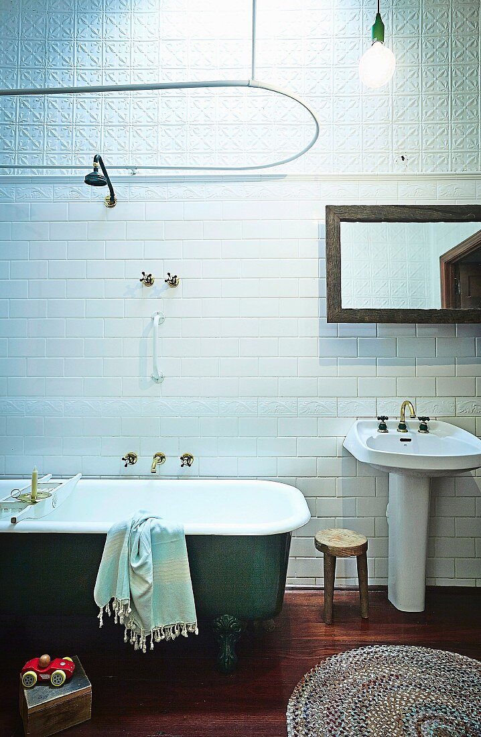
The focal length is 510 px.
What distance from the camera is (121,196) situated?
3.05 meters

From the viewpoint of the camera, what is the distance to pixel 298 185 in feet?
9.91

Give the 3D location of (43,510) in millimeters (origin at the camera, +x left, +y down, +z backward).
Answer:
(892, 643, -2303)

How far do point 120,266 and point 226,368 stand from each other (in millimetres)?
881

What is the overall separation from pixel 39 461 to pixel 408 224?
8.43 feet

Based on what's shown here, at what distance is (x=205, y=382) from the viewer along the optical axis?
3012 mm

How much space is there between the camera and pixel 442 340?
299 cm

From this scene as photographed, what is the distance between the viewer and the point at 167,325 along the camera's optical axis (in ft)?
9.94

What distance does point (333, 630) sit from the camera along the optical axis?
2.50 m

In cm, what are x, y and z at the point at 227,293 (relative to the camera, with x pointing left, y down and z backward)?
(8, -44, -302)

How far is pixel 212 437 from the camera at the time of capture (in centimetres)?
300

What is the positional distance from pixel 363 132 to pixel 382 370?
1.42 meters

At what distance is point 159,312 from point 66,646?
5.82ft

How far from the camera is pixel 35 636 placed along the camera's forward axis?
95.7 inches

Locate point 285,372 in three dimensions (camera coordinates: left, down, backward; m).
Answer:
(-0.26, 0.02, -3.01)

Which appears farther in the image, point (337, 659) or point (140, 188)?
point (140, 188)

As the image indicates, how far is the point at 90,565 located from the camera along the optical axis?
7.11 feet

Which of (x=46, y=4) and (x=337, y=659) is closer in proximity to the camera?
(x=337, y=659)

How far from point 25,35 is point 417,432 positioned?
3324mm

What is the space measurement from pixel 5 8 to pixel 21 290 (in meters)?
1.73
